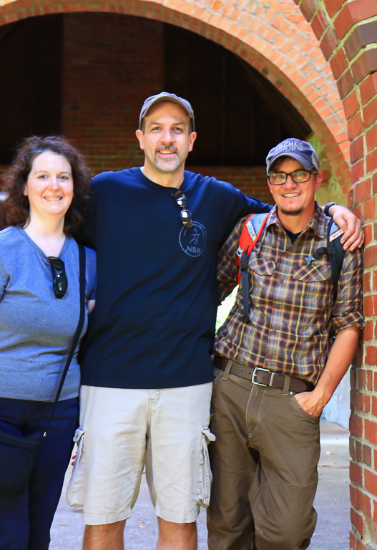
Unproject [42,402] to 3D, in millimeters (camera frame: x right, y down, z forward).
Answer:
(-639, 560, 2742)

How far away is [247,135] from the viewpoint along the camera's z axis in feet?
37.9

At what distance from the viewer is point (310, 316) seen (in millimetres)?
2938

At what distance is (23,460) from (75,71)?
9.29 m

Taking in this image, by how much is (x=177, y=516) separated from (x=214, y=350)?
31.9 inches

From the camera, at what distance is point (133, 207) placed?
311 cm

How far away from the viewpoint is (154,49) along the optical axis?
35.5 feet

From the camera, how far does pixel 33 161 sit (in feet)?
9.75

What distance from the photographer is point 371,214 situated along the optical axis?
2.77 meters

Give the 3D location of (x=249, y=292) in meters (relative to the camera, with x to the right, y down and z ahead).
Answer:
(0.30, 0.09, 3.06)

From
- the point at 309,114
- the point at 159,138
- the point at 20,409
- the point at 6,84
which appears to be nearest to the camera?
the point at 20,409

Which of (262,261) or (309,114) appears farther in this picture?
(309,114)

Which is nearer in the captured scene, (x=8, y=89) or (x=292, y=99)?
(x=292, y=99)

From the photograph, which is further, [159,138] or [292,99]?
[292,99]

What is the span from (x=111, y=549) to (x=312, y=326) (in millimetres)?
1418

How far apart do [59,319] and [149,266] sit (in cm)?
52

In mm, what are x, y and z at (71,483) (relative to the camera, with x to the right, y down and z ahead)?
(-555, 992, 2977)

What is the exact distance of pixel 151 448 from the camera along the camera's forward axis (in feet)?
9.98

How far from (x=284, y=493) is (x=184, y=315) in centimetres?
97

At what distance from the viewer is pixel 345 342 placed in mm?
2883

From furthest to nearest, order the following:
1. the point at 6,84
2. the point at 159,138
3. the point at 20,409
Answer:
the point at 6,84, the point at 159,138, the point at 20,409

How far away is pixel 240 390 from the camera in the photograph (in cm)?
303

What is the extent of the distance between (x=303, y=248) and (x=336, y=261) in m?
0.18
